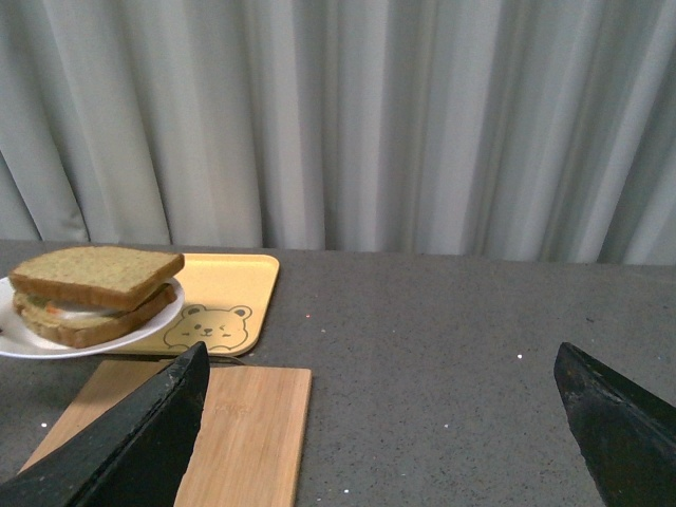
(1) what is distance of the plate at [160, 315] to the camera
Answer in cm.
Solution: The distance between the lens and the plate at [160, 315] is 44.0 cm.
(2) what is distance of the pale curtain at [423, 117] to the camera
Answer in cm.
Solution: The distance between the lens and the pale curtain at [423, 117] is 65.1 cm.
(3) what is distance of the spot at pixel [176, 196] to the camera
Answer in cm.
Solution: The distance between the lens and the spot at pixel [176, 196] is 70.2 cm.
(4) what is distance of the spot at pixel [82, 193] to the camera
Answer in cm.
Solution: The distance between the lens and the spot at pixel [82, 193] is 71.0 cm.
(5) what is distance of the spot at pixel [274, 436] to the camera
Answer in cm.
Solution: The distance between the lens and the spot at pixel [274, 436] is 38.0 cm.
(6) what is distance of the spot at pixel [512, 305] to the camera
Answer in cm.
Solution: The distance between the lens and the spot at pixel [512, 305] is 59.0 cm.
